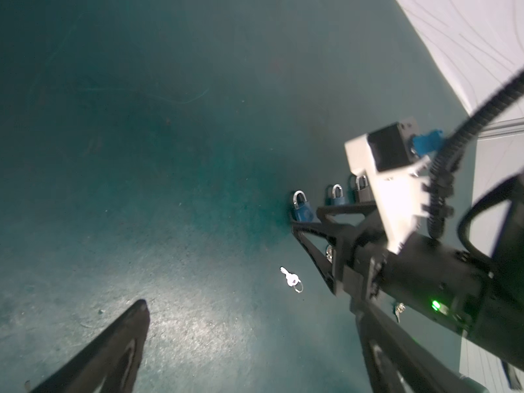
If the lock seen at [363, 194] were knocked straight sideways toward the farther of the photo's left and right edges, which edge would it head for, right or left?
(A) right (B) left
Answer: B
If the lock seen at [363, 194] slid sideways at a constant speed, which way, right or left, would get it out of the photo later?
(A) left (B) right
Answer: A
